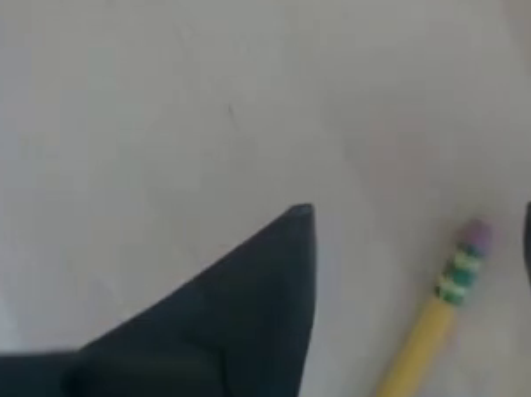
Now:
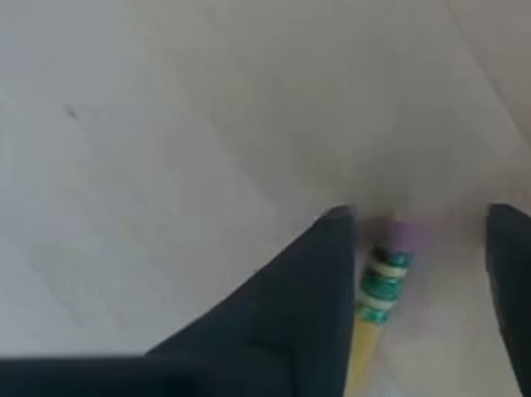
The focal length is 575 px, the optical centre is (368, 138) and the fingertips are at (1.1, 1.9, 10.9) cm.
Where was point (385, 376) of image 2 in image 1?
[451, 357]
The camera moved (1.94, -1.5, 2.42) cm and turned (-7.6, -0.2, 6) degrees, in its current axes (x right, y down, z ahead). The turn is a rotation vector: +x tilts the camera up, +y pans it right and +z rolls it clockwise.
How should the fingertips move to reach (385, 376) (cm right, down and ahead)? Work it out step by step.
Same point in image 1: (451, 357)
Lens distortion: small
Without the rotation = (451, 357) rotated by (7.6, 0.2, -6) degrees = (467, 264)
Disparity in y = 264 - 376 = -112 px
Pixels from centre = 264 - 138 = 126 px
Depth = (focal length * move down - pixels from centre * move ahead) / disparity = (575 * (-1.5) - 126 * 2.42) / (-112) = (-862.5 - 304.92) / (-112) = -1167.42 / (-112) = 10.4 cm
Right of the camera = (x - centre x) * depth / focal length = (385 - 368) * 10.4 / 575 = 0.3 cm
Down from the camera = (y - centre y) * depth / focal length = (376 - 138) * 10.4 / 575 = 4.3 cm
Offset = (right, down, depth) - fingertips = (0.3, 4.3, 10.4) - (1.1, 1.9, 10.9) = (-0.8, 2.4, -0.5) cm
Is that point where the fingertips would close? no
